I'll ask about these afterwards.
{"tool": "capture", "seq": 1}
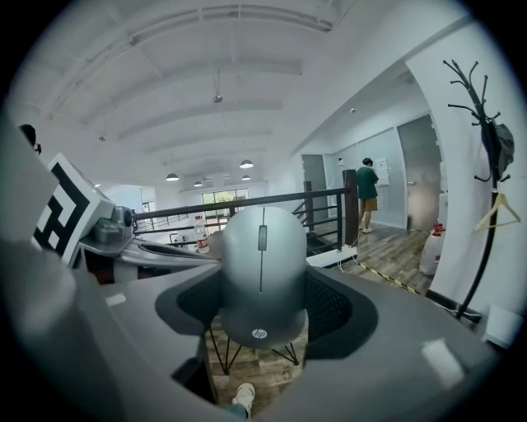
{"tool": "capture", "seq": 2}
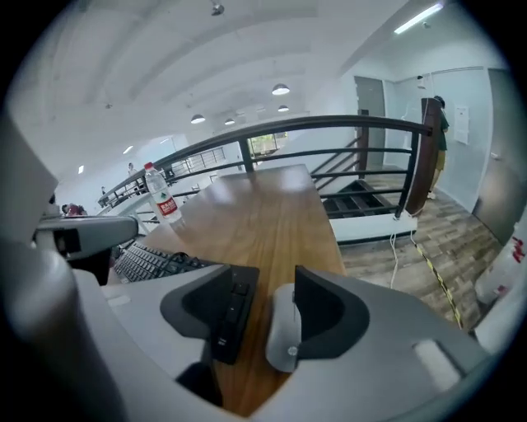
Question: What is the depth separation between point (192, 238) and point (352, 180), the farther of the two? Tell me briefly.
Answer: 5.8 ft, approximately.

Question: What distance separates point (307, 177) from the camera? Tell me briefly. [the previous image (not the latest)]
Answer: 13.6 ft, roughly.

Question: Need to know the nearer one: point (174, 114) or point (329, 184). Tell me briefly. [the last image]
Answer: Looks like point (329, 184).

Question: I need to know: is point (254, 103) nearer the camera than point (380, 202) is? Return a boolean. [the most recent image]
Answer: false

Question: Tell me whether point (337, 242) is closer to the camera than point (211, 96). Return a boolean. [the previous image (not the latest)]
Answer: true

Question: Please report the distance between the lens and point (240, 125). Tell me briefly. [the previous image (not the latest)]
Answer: 13.0 ft from the camera.

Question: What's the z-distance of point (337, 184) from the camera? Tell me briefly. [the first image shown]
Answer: 13.6 ft from the camera.

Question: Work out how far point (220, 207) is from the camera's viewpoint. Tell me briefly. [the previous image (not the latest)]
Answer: Roughly 4.3 ft.

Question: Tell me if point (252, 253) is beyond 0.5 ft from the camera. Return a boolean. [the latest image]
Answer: true

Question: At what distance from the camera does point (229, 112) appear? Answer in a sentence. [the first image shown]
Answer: I'd say 10.4 ft.

